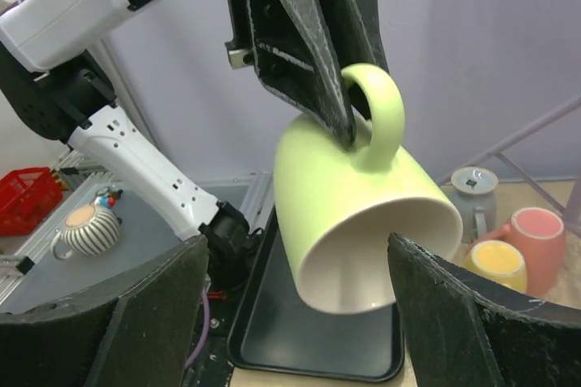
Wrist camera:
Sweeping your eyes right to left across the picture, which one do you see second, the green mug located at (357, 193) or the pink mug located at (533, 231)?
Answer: The green mug.
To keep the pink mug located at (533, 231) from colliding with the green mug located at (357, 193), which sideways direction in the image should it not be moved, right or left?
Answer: Left.
